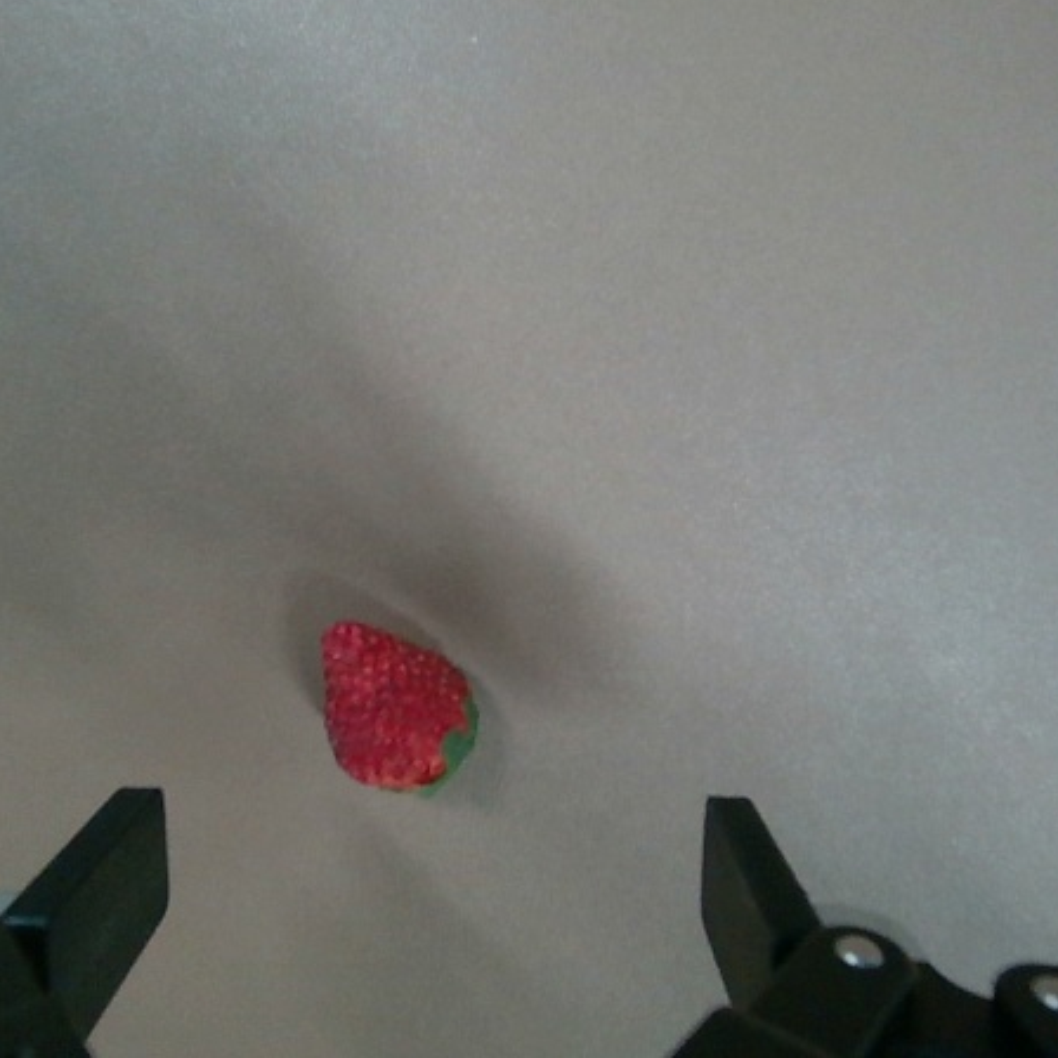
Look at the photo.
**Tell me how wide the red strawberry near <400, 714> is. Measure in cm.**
3.1 cm

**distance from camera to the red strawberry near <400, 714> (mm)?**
188 mm

